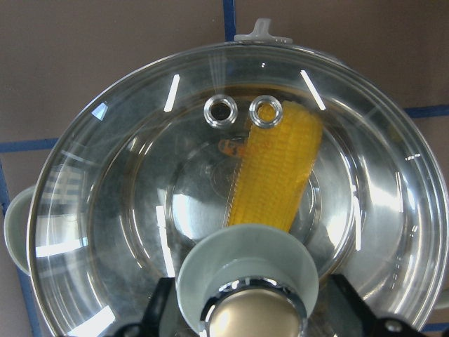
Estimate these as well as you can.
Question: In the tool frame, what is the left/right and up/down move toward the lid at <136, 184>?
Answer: 7.7 centimetres left, 4.0 centimetres up.

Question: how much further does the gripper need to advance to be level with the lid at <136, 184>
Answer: 7.9 centimetres.

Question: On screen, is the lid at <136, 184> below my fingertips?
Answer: No.

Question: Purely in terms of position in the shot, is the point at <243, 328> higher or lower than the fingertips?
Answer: Lower.

